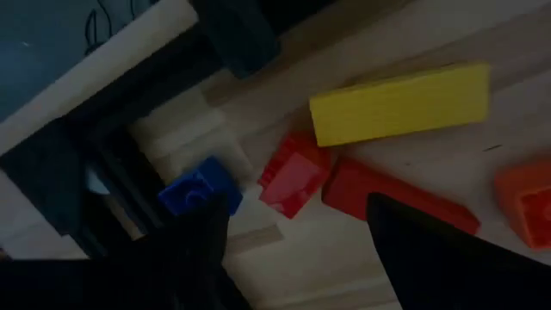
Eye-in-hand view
With respect to the gripper tips, the lateral displacement of the orange block is ten centimetres to the right.
Looking down the gripper's axis, the fingertips are behind the orange block by one centimetre.
